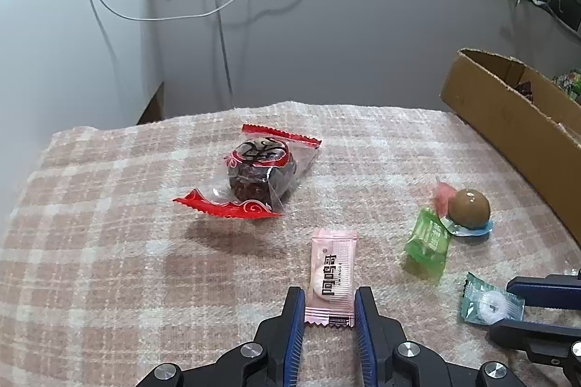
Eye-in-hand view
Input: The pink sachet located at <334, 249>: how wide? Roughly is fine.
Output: Best guess: 2 cm.
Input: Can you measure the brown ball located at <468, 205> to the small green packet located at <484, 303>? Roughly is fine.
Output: About 6 cm, straight-line.
